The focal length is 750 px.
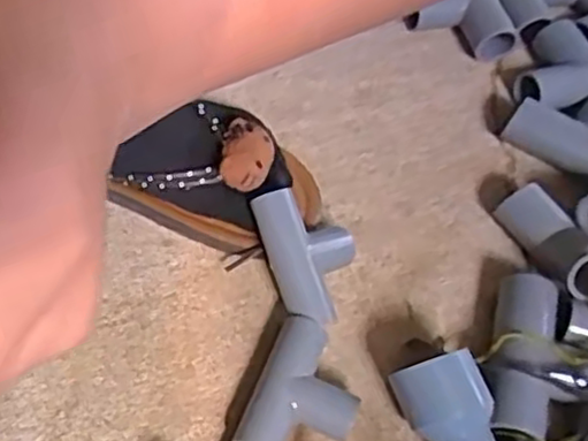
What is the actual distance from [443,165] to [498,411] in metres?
0.199

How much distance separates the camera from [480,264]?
1.768 ft

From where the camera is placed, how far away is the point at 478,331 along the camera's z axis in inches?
20.07

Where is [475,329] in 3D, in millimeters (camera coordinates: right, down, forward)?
(110, 69, 510)

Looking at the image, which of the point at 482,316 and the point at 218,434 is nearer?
the point at 218,434

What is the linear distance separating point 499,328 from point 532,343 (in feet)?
0.075

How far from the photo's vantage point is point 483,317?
0.515 m

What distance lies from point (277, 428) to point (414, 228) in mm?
189

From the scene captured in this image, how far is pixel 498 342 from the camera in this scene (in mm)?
479

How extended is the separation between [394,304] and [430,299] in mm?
24

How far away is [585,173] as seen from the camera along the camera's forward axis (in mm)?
571

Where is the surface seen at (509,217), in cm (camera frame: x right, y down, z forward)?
(14.1, -0.3, 55.5)

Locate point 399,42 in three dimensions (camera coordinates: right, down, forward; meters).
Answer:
(0.082, -0.148, 0.647)

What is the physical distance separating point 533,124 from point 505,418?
0.753 ft

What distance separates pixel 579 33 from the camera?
63.7cm

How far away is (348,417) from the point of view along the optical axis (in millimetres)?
446

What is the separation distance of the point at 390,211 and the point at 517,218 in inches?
3.24

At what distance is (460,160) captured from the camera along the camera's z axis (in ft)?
1.940

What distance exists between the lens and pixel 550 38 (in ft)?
2.128
